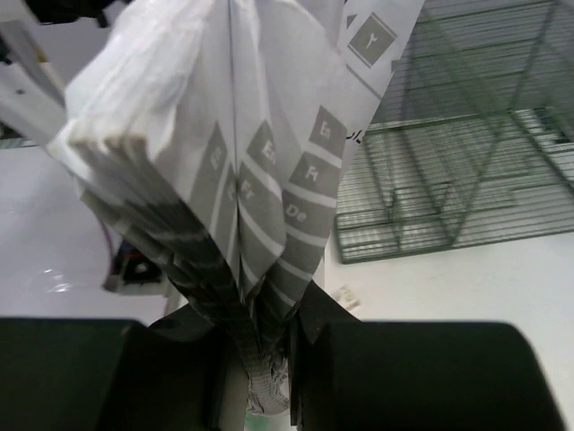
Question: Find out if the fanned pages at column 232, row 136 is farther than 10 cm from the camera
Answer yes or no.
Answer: No

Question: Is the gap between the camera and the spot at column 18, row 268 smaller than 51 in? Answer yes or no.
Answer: Yes

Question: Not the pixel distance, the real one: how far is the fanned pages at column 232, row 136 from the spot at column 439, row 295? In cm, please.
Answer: 50.0 cm

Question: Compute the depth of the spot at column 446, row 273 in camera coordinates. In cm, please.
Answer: 51.6 cm

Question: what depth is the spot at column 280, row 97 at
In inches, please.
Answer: 3.0 in

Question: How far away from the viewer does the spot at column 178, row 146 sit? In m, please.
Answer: 0.053 m

